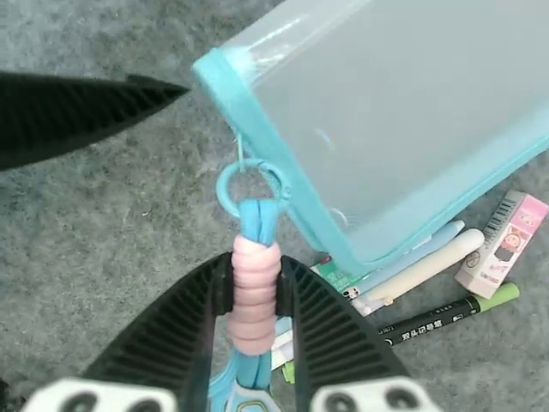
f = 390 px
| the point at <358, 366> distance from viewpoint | 3 inches |
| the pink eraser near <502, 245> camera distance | 8 inches |
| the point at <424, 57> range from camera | 8 inches |
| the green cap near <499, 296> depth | 9 inches |
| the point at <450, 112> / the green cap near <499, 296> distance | 4 inches |
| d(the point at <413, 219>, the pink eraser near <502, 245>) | 2 inches |
